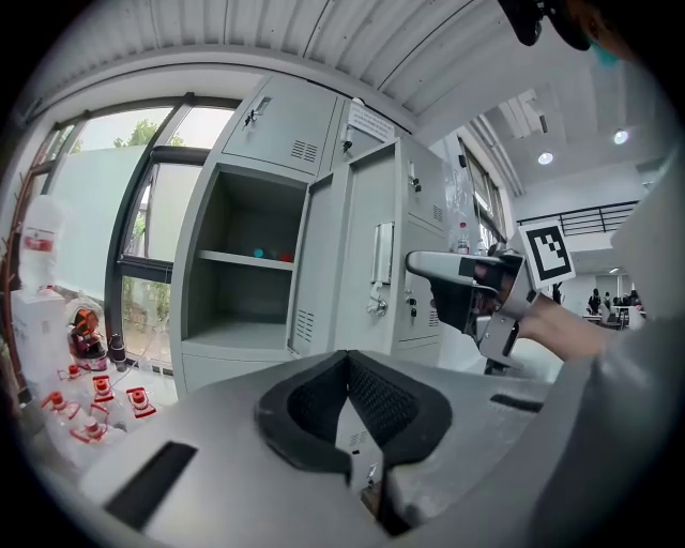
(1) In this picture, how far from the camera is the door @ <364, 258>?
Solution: 9.6 in
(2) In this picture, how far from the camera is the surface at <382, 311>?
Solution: 8.0 in
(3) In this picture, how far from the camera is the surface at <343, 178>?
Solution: 11.8 in
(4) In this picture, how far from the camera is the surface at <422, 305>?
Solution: 21.7 in
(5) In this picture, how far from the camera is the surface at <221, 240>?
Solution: 19.6 in
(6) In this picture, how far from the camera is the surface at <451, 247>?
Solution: 27.8 in
